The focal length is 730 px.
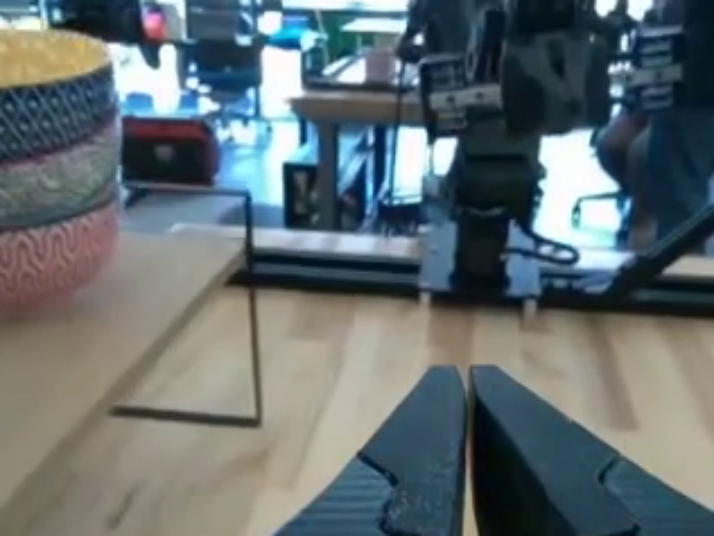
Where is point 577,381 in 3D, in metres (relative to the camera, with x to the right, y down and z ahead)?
(0.192, 0.098, 0.627)

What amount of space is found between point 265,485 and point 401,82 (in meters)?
1.826

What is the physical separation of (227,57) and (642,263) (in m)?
3.809

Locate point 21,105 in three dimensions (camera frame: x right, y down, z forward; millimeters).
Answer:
(-144, -70, 322)

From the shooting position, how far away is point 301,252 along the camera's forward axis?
86.5 centimetres

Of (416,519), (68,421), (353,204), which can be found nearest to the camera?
(416,519)

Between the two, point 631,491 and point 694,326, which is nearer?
point 631,491

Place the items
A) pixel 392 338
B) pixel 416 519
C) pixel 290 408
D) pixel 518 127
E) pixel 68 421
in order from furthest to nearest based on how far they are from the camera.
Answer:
pixel 392 338, pixel 290 408, pixel 518 127, pixel 68 421, pixel 416 519

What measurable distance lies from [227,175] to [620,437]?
11.695 ft

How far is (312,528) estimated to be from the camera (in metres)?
0.062

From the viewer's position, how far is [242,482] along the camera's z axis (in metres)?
0.500

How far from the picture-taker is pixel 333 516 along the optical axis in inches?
2.47

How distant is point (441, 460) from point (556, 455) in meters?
0.012

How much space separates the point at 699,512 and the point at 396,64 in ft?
7.516

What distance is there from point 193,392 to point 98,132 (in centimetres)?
29.9

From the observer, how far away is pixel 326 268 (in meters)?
0.842

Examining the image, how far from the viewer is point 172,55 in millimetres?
4379

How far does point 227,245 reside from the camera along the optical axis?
0.504 meters

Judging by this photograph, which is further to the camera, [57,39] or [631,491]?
[57,39]

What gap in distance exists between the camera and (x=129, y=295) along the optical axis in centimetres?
42.4

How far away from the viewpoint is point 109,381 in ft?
1.096

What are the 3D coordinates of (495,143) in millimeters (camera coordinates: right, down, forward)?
(136, -121, 706)

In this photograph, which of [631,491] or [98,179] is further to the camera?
[98,179]
